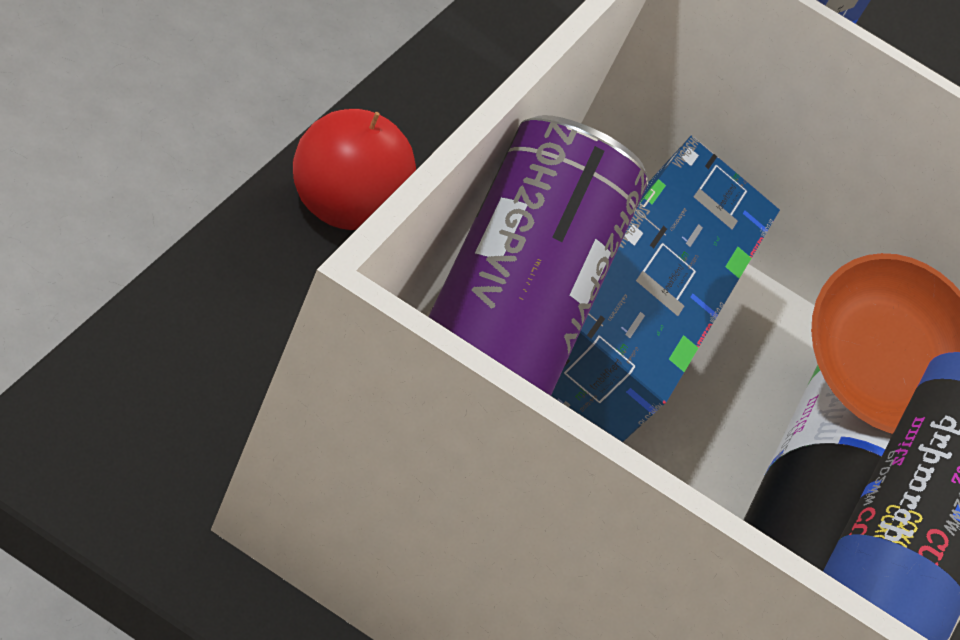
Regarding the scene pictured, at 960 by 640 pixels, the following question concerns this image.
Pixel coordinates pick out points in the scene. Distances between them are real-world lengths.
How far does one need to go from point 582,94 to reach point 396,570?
1.128 feet

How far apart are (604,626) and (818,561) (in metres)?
0.126

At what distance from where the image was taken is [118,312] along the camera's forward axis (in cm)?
75.8

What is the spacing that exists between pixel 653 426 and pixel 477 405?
0.272 meters

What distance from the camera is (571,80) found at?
2.666 ft

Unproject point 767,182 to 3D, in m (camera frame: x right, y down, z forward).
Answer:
(0.171, -0.082, 0.927)

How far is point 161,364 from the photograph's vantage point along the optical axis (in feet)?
2.447

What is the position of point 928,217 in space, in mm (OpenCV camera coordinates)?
(258, -59, 894)

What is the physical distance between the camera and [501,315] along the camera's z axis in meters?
0.683

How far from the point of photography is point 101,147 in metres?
1.992

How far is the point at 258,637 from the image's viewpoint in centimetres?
66.3

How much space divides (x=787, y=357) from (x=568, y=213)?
0.273m

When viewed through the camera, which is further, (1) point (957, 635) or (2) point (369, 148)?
(2) point (369, 148)

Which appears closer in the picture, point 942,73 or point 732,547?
point 732,547

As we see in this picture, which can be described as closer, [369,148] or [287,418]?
[287,418]

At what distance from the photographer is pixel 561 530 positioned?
59.7 cm

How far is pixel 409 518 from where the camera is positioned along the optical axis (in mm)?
631
